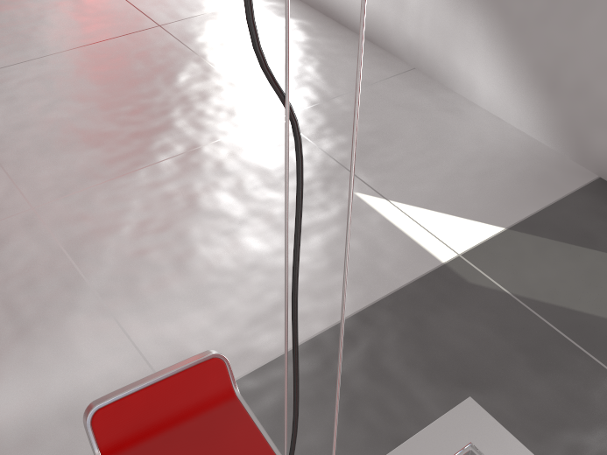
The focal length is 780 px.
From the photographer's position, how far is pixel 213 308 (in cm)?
343

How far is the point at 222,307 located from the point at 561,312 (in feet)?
4.90

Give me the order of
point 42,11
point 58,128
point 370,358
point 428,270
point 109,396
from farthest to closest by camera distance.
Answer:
point 42,11 > point 58,128 > point 428,270 > point 370,358 > point 109,396

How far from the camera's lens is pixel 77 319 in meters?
3.37

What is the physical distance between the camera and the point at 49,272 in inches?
141

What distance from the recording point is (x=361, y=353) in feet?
10.6

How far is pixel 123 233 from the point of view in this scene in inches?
150

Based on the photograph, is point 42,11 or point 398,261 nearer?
point 398,261

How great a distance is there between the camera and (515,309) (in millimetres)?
3442

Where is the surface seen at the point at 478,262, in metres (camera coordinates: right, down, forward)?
(0.83, 0.17, 3.67)

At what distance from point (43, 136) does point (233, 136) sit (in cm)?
106

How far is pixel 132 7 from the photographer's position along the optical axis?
18.9 feet

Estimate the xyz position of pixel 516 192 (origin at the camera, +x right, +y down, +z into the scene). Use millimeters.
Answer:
(1137, -184, 4099)

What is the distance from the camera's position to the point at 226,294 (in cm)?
349

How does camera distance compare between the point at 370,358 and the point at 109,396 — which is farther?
the point at 370,358

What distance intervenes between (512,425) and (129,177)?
232cm

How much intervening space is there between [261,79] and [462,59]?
128 cm

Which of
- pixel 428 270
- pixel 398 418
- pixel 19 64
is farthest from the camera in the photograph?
pixel 19 64

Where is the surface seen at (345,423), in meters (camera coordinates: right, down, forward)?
(0.16, 0.74, 2.98)

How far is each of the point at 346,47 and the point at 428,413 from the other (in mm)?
3057

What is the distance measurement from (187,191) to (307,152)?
2.38 feet

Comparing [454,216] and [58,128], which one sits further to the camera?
[58,128]

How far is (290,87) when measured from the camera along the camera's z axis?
491 centimetres
